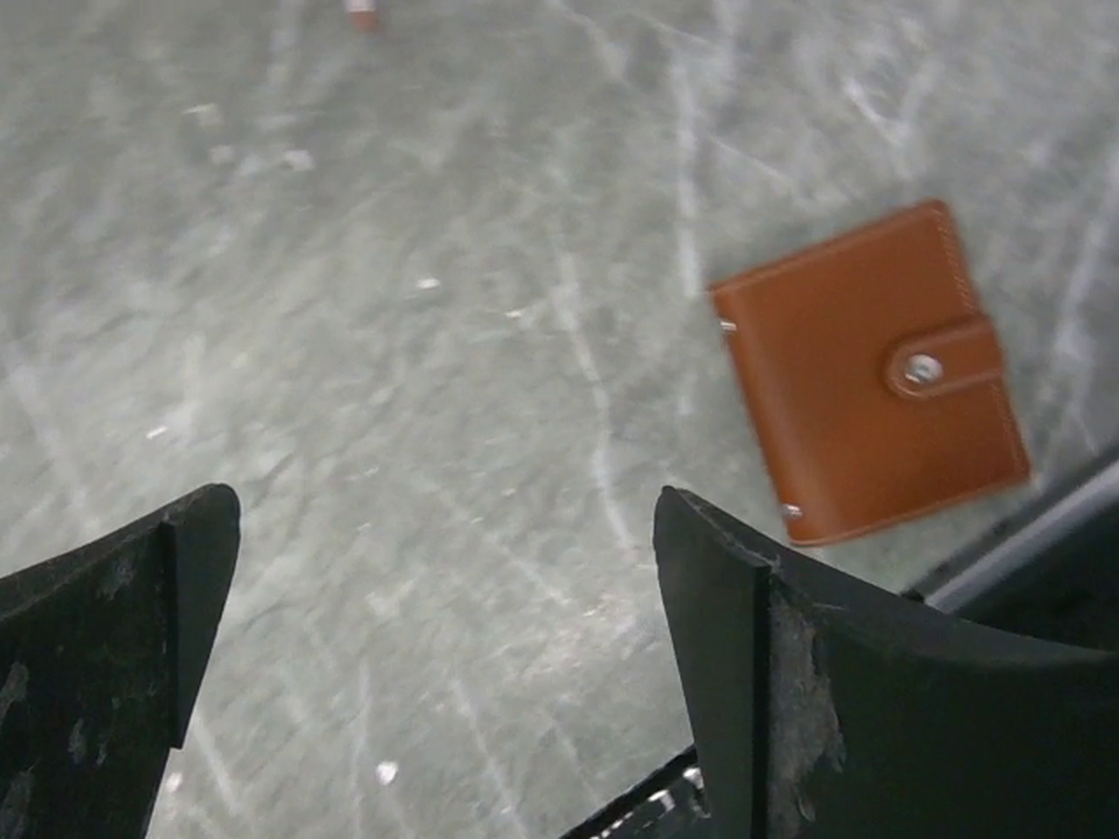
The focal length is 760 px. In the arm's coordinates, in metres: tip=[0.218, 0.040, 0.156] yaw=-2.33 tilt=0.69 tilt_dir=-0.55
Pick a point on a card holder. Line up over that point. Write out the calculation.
Card holder: pixel (859, 331)
Where the gripper would land: (525, 390)
Offset right in the picture ≈ 0.116 m
Offset up in the picture ≈ 0.026 m
Picture right, in the arm's axes = (cos(yaw), sin(yaw)) = (cos(-2.33), sin(-2.33)) = (-0.688, -0.725)
Picture up, in the arm's axes = (-sin(yaw), cos(yaw)) = (0.725, -0.688)
Move = offset right × picture right + offset up × picture up = 0.116 × (-0.688, -0.725) + 0.026 × (0.725, -0.688) = (-0.061, -0.102) m
New position = tip + move = (0.218, 0.040) + (-0.061, -0.102) = (0.157, -0.062) m
Distance to move = √((-0.061)² + (-0.102)²) = 0.119 m
Lined up before the move (within 0.02 m)? 0.119 ≥ 0.02, so no
